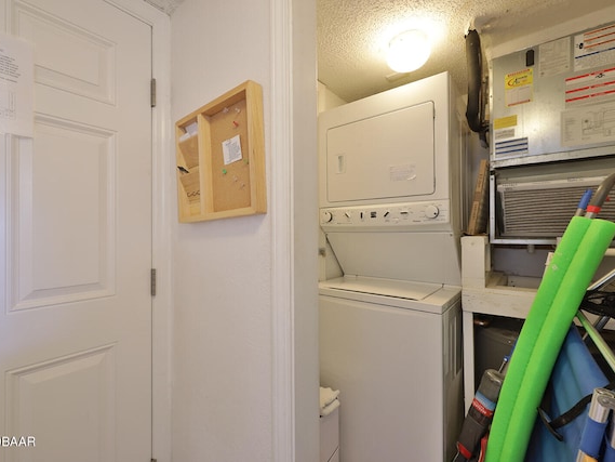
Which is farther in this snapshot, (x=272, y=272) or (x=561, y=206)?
(x=561, y=206)

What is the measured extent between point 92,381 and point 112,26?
4.53ft

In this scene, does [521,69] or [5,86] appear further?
[521,69]

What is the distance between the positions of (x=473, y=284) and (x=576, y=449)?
94 centimetres

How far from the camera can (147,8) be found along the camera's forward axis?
115 centimetres

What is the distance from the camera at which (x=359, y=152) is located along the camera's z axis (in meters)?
1.82

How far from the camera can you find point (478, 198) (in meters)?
1.78

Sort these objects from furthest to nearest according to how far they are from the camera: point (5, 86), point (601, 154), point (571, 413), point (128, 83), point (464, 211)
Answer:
point (464, 211), point (601, 154), point (128, 83), point (5, 86), point (571, 413)

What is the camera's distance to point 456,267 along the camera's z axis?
169 cm

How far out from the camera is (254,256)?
0.88 m

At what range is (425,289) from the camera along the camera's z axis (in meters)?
1.71

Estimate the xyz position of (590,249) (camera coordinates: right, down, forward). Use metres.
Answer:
(0.75, 0.05, 0.76)

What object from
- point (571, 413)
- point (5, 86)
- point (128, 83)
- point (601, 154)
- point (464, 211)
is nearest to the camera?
point (571, 413)

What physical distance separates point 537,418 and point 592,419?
16.5 inches

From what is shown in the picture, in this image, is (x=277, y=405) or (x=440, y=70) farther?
(x=440, y=70)

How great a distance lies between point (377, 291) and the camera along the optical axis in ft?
5.43

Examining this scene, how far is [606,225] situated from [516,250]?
157cm

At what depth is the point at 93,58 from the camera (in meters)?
1.00

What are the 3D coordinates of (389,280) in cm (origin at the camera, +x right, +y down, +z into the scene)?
(58, 36, 196)

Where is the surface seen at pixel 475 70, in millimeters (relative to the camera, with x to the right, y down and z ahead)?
(990, -949, 1661)

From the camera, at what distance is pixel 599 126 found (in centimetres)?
138

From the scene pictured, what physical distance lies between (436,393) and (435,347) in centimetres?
22

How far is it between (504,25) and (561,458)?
2.04 metres
